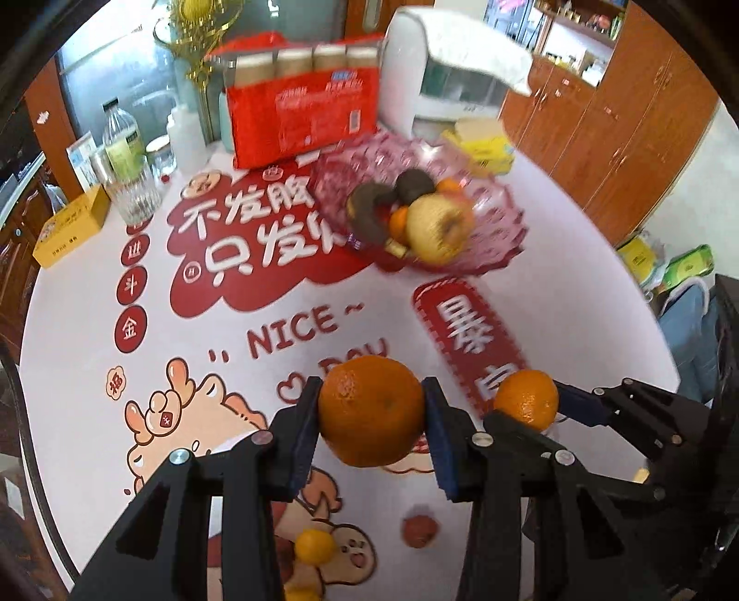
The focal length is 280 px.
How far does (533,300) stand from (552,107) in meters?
1.88

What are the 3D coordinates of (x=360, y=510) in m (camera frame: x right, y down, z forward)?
(-0.006, 0.166, 0.199)

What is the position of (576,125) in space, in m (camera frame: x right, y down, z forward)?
(1.309, -1.177, 1.120)

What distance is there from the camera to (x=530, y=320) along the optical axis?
0.31 m

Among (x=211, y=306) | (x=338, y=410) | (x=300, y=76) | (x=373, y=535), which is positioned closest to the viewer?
(x=338, y=410)

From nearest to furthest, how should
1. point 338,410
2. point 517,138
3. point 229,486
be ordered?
point 229,486 < point 338,410 < point 517,138

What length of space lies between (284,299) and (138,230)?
0.934 feet

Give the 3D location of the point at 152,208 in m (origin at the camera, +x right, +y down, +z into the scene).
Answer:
(-0.338, -0.165, 0.329)

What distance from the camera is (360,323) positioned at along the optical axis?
284mm

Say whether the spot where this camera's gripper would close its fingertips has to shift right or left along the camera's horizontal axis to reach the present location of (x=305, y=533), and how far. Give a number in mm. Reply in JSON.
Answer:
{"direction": "left", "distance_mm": 49}

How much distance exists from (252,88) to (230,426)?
413 millimetres

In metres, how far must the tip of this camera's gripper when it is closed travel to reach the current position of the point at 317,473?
0.14

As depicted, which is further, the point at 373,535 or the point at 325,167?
the point at 325,167

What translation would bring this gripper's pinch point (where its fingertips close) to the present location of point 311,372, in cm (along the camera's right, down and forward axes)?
(-5.2, 1.9, 12.3)

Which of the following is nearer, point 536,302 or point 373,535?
point 373,535

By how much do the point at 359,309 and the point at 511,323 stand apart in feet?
0.59

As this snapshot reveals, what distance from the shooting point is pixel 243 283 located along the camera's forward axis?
29.1cm

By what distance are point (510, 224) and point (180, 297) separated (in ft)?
1.31

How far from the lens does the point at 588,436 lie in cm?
24.4

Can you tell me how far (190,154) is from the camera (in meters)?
0.36

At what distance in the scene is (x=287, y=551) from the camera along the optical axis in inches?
6.30

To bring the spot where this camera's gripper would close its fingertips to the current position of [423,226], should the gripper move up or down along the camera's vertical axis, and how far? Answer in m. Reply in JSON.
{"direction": "up", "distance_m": 0.117}

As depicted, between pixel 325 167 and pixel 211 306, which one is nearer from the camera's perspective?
pixel 211 306

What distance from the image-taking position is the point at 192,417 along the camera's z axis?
0.21 meters

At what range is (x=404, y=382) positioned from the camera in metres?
0.10

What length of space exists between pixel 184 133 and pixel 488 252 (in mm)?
491

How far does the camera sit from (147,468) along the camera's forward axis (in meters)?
0.18
